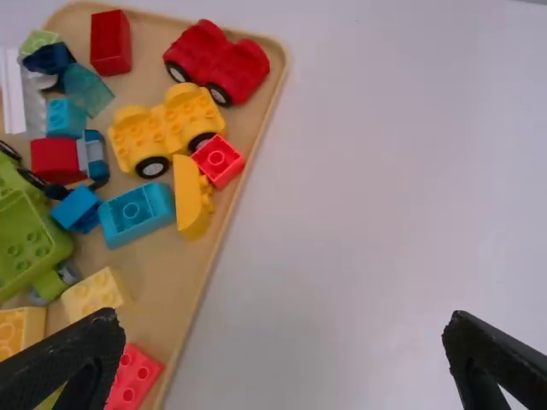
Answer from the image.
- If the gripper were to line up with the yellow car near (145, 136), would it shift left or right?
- Left.
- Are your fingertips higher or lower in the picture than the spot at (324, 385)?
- In the picture, the fingertips appear higher than the spot at (324, 385).
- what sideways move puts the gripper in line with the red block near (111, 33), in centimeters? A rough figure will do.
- Probably 17 centimeters left.
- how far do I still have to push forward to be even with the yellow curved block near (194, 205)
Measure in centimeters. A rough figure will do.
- Around 16 centimeters to go.
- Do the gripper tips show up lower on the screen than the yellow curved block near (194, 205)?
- Yes.
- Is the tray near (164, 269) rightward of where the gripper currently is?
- no
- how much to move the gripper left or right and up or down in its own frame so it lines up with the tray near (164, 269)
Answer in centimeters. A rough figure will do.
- Aligning the claw with the tray near (164, 269) in gripper coordinates takes 9 centimeters left and 9 centimeters down.
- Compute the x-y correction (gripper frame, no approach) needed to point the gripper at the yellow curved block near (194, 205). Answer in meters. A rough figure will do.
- It's 0.07 meters left and 0.04 meters down in the gripper's frame.
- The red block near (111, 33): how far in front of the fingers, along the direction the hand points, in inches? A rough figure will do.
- Roughly 12 inches.
